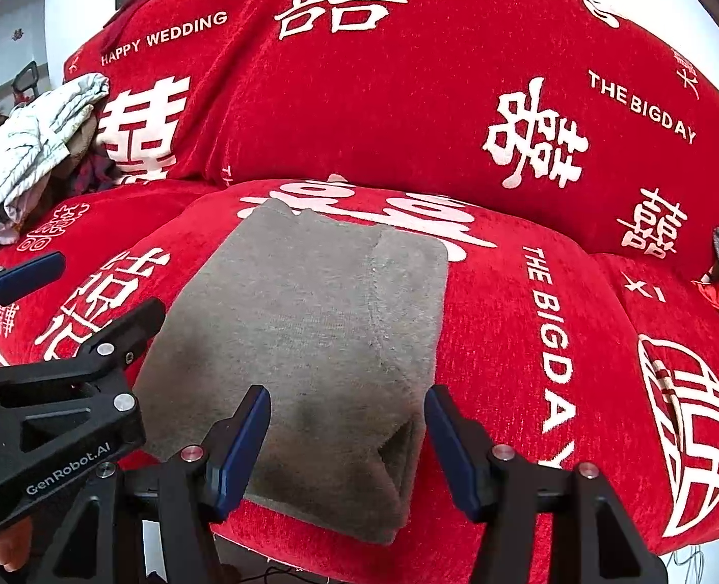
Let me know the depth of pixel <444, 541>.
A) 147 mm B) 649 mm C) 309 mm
A
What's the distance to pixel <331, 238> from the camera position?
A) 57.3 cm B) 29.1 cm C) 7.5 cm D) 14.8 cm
B
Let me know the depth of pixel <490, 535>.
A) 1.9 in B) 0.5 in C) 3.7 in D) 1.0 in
A
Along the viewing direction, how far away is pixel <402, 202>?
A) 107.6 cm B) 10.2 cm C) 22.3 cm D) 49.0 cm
D
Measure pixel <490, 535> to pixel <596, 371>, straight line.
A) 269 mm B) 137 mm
A
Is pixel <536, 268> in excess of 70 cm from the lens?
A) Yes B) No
B
